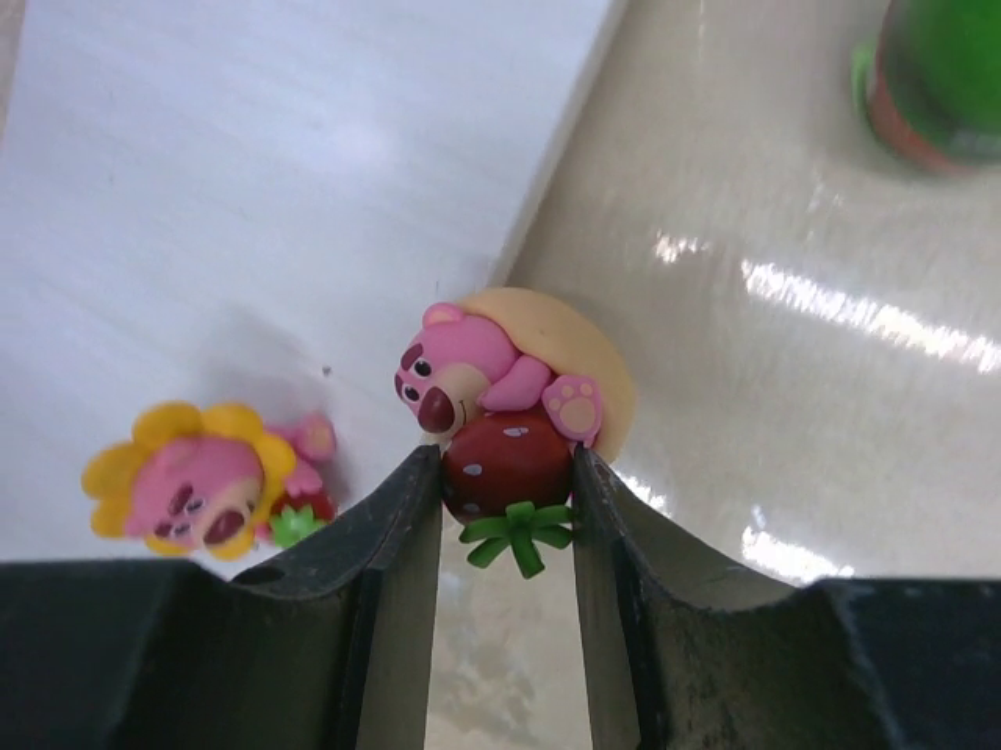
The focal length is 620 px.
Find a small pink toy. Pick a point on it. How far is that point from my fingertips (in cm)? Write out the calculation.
Where the fingertips would meet: at (507, 458), depth ≈ 14.9 cm
Small pink toy: at (196, 480), depth ≈ 16.5 cm
Forward = object depth − fingertip depth = 16.5 − 14.9 = 1.6 cm
Right of the fingertips ≈ -8.4 cm
Down from the fingertips ≈ 0.8 cm
Distance = √(forward² + right² + down²) = √(1.6² + (-8.4)² + 0.8²) = 8.6 cm
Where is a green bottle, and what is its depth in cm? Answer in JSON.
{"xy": [932, 86], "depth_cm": 15.2}
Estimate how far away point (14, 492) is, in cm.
25.6
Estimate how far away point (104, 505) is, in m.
0.167
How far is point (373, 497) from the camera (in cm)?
10.7
